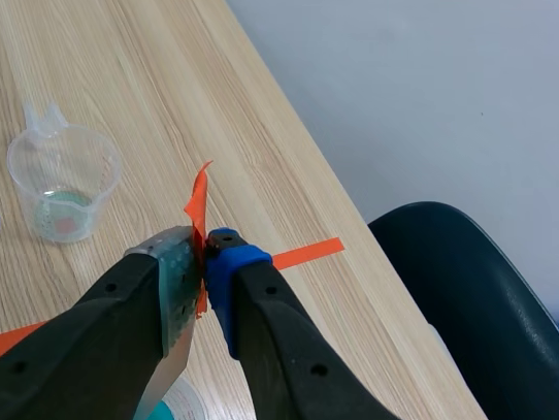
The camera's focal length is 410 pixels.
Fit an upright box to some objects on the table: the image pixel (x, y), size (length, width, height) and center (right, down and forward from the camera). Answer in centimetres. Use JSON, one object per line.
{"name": "clear plastic measuring cup", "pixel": [64, 174], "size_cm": [18.6, 9.1, 8.9], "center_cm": [-21.3, -5.8, 39.1]}

